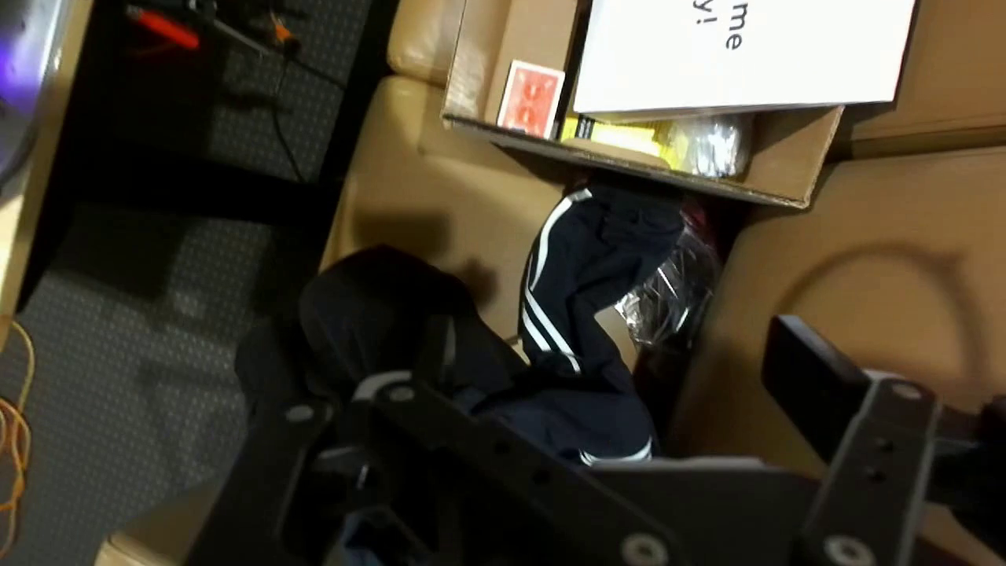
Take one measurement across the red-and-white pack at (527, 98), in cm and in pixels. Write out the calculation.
Physical span ≈ 6.8 cm
Edge pixels: (503, 93), (557, 106)
Span in pixels = √((557 − 503)² + (106 − 93)²) = 56 px
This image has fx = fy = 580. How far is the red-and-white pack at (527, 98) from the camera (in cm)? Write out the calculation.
Depth = focal length × physical span ÷ span in pixels = 580 × 6.8 ÷ 56 = 70.4 cm
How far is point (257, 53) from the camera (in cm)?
131.7
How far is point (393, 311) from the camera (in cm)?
59.2
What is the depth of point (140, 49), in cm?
137.7
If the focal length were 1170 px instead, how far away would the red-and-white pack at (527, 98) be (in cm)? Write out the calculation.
Depth = focal length × physical span ÷ span in pixels = 1170 × 6.8 ÷ 56 = 142.1 cm
